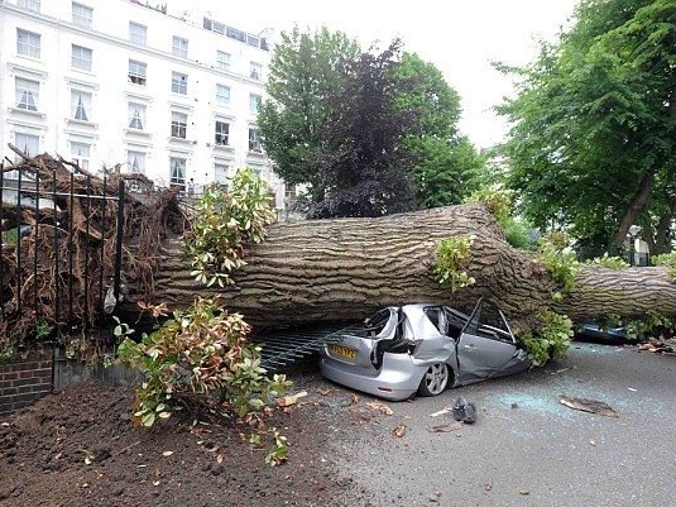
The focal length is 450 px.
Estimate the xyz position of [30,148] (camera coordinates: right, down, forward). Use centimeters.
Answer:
(-1716, -587, 2546)

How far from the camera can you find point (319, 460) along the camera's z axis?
3314mm

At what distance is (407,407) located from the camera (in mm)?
4764

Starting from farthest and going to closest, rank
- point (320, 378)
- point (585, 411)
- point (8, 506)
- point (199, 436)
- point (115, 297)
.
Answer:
point (320, 378), point (585, 411), point (115, 297), point (199, 436), point (8, 506)

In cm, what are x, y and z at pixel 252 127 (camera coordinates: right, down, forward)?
(-634, -935, 3337)

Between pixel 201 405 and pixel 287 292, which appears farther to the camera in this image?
pixel 287 292

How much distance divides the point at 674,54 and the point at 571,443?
10.1 meters

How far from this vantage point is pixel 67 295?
155 inches

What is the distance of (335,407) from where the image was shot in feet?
15.3

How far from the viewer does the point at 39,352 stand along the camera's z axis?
3.83m

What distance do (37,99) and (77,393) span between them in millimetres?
27662

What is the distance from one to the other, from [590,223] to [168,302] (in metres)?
14.3

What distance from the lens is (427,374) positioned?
511 cm

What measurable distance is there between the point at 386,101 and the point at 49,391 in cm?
935

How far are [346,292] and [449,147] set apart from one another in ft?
43.0

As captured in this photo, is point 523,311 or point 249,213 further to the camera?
point 523,311

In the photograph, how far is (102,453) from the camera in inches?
123

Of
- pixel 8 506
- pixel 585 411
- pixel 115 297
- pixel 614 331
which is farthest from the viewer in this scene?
pixel 614 331

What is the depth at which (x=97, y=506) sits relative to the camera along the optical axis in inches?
100

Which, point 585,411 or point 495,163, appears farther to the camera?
point 495,163

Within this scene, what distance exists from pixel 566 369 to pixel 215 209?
5553 mm

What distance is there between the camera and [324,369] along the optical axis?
5692 mm

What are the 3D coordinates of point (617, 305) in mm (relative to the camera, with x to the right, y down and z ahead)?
(4157, 771, 6611)
